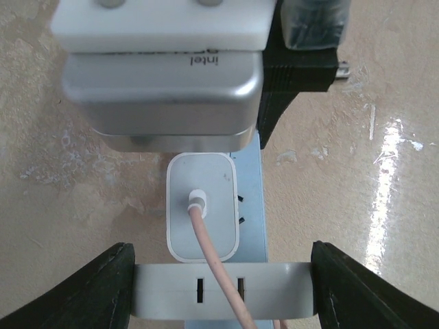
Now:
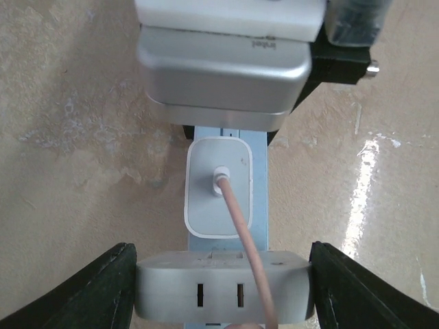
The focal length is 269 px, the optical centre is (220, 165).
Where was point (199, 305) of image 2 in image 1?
moved
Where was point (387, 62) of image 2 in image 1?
[402, 54]
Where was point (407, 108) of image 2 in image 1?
[429, 104]
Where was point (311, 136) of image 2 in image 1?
[320, 147]
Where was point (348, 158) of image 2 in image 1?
[364, 167]
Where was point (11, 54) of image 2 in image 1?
[5, 90]
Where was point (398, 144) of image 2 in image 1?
[420, 146]
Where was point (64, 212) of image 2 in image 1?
[70, 249]
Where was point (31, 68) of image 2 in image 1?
[25, 103]
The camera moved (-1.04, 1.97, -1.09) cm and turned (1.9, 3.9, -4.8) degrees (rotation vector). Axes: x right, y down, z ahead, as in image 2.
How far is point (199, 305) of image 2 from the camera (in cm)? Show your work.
Match in image 1: it moved, so can't triangulate
Depth by eye: about 8.1 cm
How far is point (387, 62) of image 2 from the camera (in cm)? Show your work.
Match in image 1: (402, 54)
Lens distortion: small
Corrected for the turn = (402, 54) rotated by (-1.9, -3.9, 4.8) degrees = (382, 83)
Disparity in y = 83 - 62 = 21 px
Pixels from centre = 83 - 165 = -82 px
Depth = (focal length * move down - pixels from centre * move ahead) / disparity = (269 * 1.97 - (-82) * (-1.09)) / 21 = (529.93 - 89.38) / 21 = 440.55 / 21 = 21.0 cm
